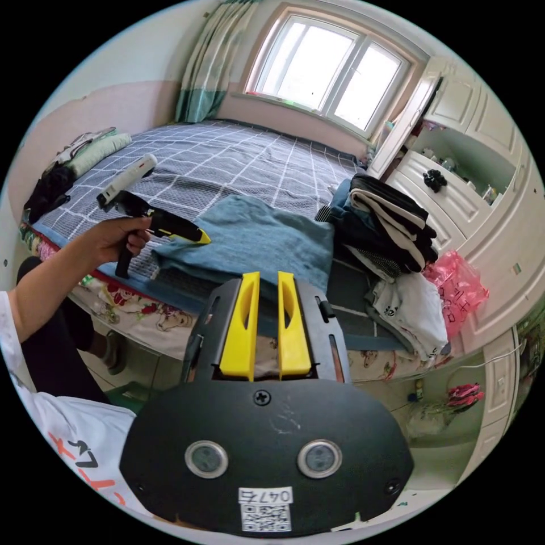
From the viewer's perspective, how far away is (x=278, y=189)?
569 mm

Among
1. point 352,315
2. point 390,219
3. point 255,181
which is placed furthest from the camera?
point 255,181

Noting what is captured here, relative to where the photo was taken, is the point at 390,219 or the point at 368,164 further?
the point at 368,164

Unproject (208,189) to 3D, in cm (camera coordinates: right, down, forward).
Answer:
(-20.7, -27.1, 43.4)

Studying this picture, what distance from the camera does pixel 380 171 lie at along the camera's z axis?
1.03 m

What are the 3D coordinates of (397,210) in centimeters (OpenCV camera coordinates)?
(26.2, -13.8, 26.1)

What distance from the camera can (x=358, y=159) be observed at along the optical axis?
1.36 metres

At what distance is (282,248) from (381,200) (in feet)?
0.77

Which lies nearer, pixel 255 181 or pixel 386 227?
pixel 386 227

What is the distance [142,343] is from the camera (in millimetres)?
200

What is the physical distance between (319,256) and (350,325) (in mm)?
174

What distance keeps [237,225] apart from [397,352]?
0.53 metres

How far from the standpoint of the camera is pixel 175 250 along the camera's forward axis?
23.9 centimetres

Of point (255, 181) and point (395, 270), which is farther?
point (255, 181)

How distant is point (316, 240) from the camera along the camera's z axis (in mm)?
345

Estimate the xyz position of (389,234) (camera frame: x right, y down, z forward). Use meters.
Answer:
(0.250, -0.088, 0.285)

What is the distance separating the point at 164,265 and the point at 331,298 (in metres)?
0.35

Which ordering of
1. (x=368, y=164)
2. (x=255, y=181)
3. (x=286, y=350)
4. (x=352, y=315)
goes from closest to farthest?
(x=286, y=350), (x=352, y=315), (x=255, y=181), (x=368, y=164)

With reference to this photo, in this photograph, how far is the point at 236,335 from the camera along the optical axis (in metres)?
0.07

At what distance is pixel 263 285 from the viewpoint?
24.4cm

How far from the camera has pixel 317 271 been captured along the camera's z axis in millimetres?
313

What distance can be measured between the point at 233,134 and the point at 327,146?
1049 mm

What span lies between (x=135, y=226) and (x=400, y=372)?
681mm
